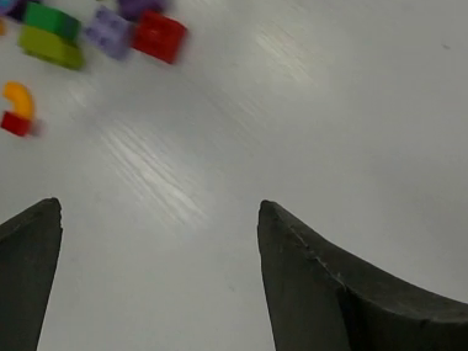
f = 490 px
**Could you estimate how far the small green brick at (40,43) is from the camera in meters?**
It's about 0.392 m away.

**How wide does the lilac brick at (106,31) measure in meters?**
Around 0.035 m, I'd say.

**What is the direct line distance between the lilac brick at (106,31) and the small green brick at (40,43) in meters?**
It's about 0.056 m.

